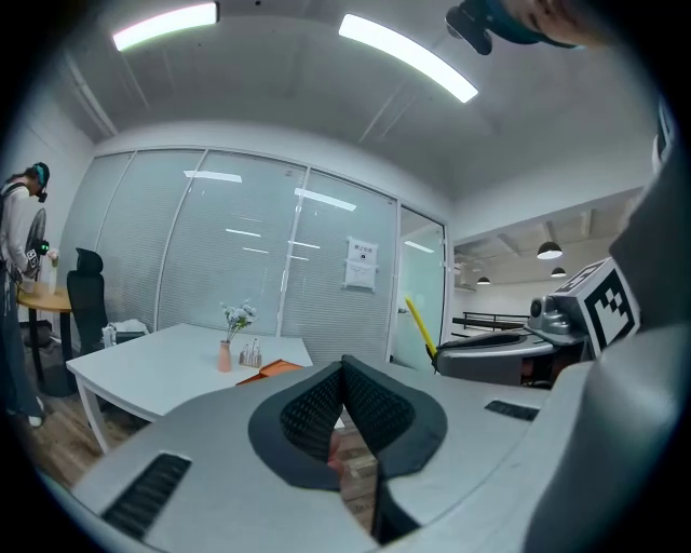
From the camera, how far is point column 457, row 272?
Around 12.7ft
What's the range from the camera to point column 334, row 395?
Around 0.3ft
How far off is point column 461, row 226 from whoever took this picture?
Around 7.0ft
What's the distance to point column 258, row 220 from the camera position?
Around 4.3ft
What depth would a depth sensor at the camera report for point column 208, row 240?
Around 3.7ft
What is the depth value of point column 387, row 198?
Around 6.0ft
